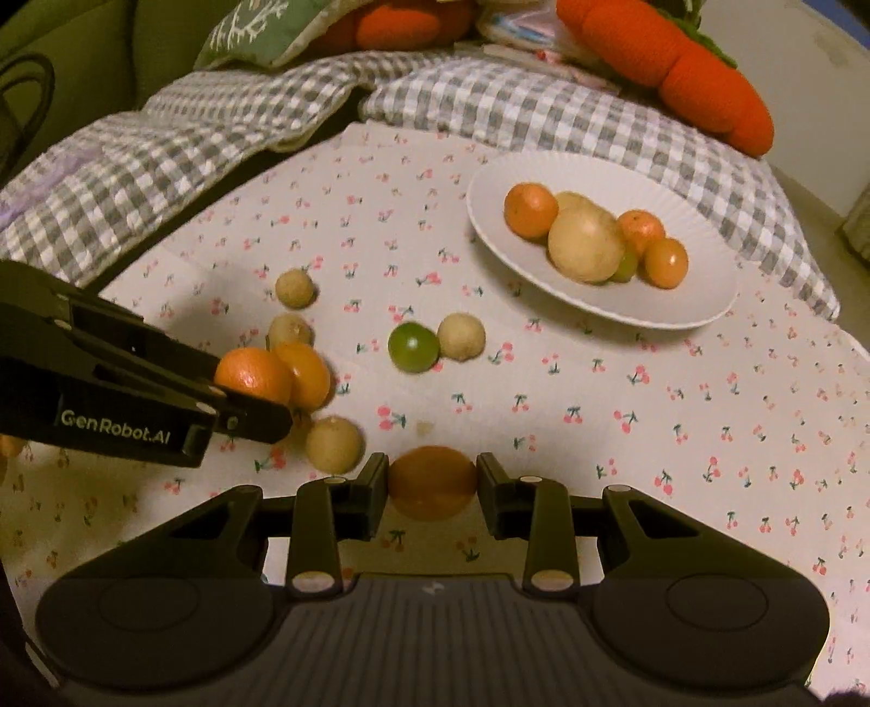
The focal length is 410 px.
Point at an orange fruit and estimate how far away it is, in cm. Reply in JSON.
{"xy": [305, 376], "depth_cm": 19.5}
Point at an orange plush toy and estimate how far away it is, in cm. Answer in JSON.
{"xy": [680, 66], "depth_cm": 29.8}
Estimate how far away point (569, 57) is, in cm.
44.8
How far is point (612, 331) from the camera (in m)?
0.243
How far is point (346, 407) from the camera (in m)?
0.210
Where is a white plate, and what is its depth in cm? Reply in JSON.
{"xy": [680, 305], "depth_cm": 22.0}
